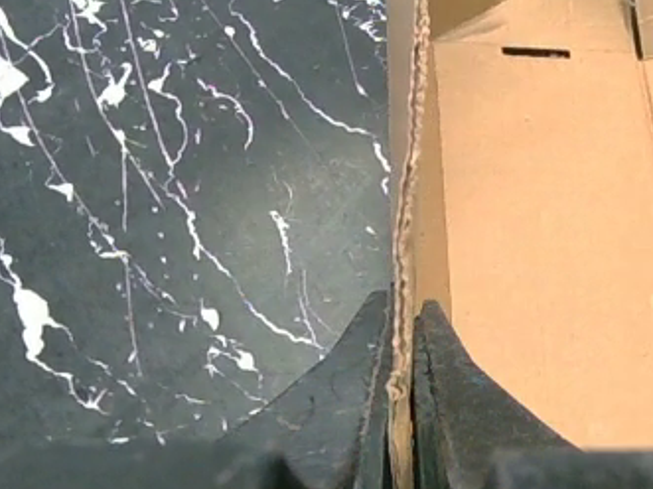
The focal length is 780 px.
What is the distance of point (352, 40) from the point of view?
0.335m

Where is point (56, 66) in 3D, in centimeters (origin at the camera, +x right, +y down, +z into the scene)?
(-11.6, -7.8, 34.7)

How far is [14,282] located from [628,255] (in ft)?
0.777

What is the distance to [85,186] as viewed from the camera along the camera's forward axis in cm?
32.6

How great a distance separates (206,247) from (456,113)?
11.2cm

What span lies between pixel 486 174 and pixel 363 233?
0.053 metres

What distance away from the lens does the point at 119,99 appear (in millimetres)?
338

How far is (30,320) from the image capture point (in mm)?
310

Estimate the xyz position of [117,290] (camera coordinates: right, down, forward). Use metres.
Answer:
(-0.080, 0.018, 0.310)

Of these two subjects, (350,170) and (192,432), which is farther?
(350,170)

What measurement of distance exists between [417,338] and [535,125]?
20.4cm

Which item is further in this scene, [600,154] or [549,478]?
[600,154]

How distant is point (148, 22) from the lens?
1.144 ft

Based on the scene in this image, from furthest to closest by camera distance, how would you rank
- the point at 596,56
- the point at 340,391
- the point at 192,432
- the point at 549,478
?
the point at 596,56, the point at 192,432, the point at 340,391, the point at 549,478

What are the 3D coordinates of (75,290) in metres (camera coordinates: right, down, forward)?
(-0.096, 0.018, 0.312)

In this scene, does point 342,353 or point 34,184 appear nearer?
point 342,353

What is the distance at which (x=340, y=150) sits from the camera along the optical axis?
0.319 m

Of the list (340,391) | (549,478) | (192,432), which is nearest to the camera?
(549,478)

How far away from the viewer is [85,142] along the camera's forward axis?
0.333m

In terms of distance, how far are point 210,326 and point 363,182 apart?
82 millimetres

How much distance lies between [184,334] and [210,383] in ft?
0.071

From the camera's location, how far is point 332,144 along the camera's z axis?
12.62 inches

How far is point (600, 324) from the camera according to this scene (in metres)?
0.274
